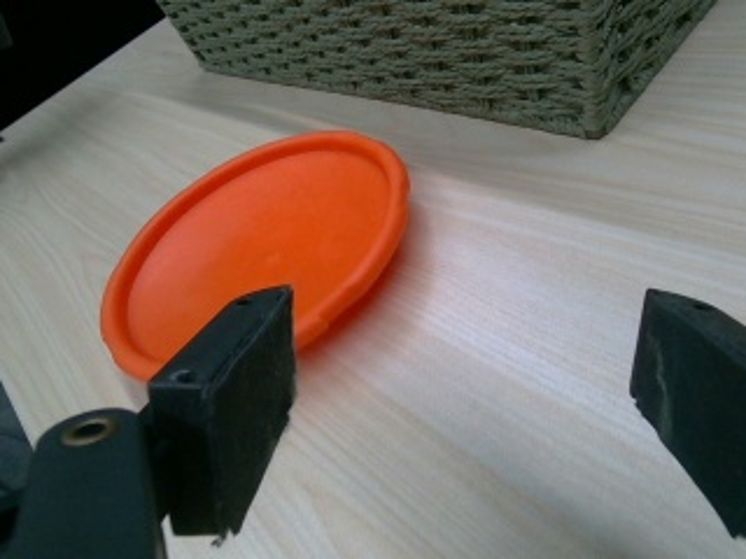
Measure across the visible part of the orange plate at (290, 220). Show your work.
Actual span ≈ 14.5 cm
Opposite edges: (114, 360), (397, 158)
Span in pixels = √((397 − 114)² + (360 − 158)²) = 348 px
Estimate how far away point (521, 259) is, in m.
0.192
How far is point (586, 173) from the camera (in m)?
0.209
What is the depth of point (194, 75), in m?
0.450
